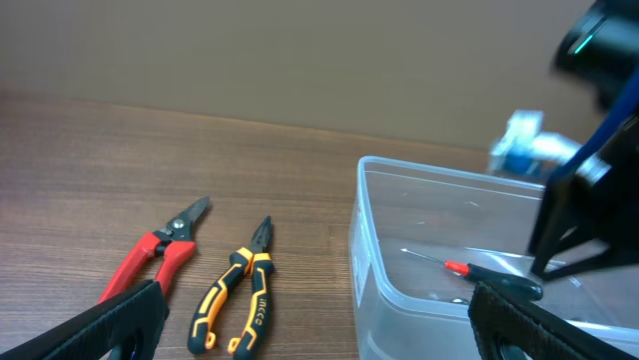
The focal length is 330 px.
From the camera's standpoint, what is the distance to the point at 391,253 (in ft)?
1.215

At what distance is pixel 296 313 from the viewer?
28.4cm

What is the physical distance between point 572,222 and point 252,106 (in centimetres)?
50.2

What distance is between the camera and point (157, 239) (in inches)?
12.09

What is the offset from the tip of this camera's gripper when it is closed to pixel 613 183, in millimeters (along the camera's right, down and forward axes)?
(190, -32, 111)

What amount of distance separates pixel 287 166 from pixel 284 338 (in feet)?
0.899

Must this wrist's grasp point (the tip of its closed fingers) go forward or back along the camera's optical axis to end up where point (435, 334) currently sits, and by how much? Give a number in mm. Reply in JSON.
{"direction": "forward", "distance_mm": 114}

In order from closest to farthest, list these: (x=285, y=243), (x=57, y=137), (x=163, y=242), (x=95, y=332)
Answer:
(x=95, y=332)
(x=163, y=242)
(x=285, y=243)
(x=57, y=137)

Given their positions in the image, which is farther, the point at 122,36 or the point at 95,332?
the point at 122,36

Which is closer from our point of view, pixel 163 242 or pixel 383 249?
pixel 163 242

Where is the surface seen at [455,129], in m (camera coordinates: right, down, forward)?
(0.277, -0.105, 0.660)

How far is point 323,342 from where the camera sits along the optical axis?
26.6 centimetres

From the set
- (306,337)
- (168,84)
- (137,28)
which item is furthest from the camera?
(168,84)

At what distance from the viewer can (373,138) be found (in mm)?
638

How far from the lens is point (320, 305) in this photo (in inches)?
11.63

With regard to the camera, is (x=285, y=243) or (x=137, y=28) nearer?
(x=285, y=243)

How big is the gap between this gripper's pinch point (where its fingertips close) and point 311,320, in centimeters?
20.5

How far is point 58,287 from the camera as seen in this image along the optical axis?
26.4 cm

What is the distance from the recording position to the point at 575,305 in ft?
1.162

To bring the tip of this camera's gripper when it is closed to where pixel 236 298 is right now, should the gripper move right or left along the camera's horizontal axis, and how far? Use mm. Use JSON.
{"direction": "left", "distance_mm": 73}

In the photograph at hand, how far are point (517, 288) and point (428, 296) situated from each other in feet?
0.319

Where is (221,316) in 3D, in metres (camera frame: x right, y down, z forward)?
(-0.082, 0.112, 0.268)

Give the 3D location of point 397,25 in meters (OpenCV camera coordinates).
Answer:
(0.129, -0.257, 0.534)

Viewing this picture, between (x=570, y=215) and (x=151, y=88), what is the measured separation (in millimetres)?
607

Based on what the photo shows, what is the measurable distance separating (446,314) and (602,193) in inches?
5.27

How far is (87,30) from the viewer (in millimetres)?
500

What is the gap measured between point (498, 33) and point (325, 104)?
1.058 ft
